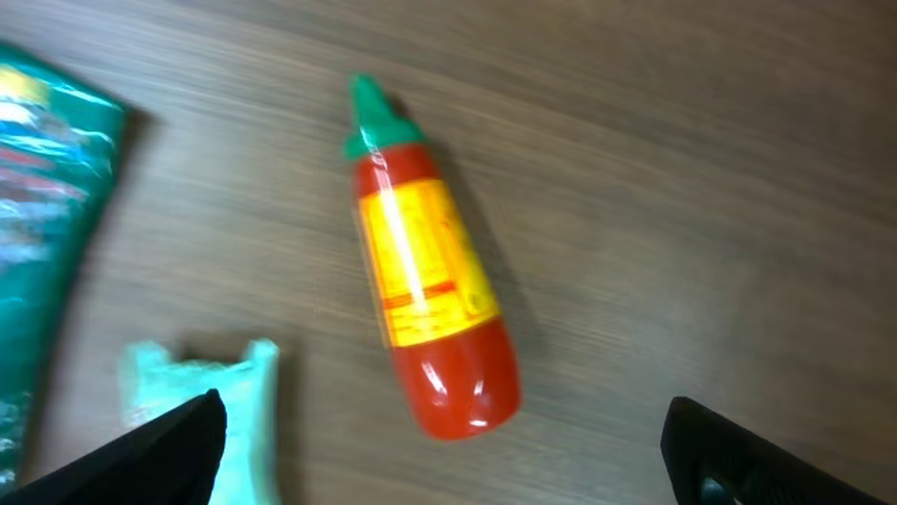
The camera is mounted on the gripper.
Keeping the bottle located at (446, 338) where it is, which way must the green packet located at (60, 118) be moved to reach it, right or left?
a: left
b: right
b

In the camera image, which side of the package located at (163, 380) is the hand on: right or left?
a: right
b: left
a

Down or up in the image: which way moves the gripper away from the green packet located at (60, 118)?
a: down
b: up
a

